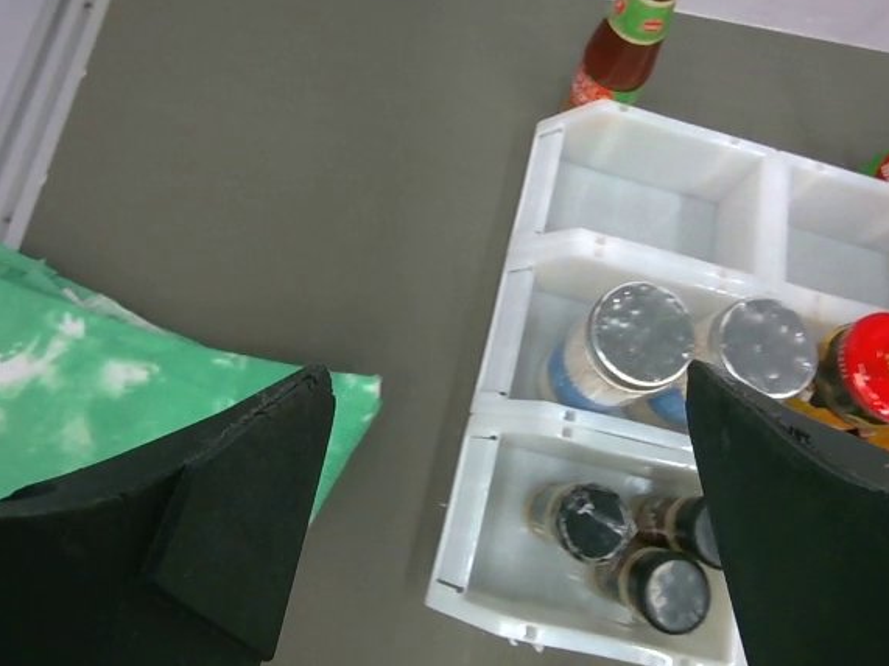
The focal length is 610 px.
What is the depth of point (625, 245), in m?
0.413
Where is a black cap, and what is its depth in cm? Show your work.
Position in the image: (593, 523)
Edge pixels: (564, 495), (620, 551)
Size in pixels = sqrt((620 - 564)^2 + (551 - 495)^2) = 79 px
Real size ≈ 4.1 cm
Depth = focal length * real size / size in pixels = 610 * 4.1 / 79 = 31.7 cm
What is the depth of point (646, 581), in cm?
31.6
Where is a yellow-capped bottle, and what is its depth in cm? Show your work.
Position in the image: (621, 50)
Edge pixels: (610, 8), (663, 35)
Size in pixels = sqrt((663 - 610)^2 + (35 - 8)^2) = 59 px
Real size ≈ 4.0 cm
Depth = focal length * real size / size in pixels = 610 * 4.0 / 59 = 41.4 cm
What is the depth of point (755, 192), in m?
0.455
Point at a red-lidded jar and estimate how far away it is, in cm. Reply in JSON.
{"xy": [885, 375], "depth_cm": 34.2}
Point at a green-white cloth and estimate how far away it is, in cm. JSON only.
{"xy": [95, 383], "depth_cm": 37.1}
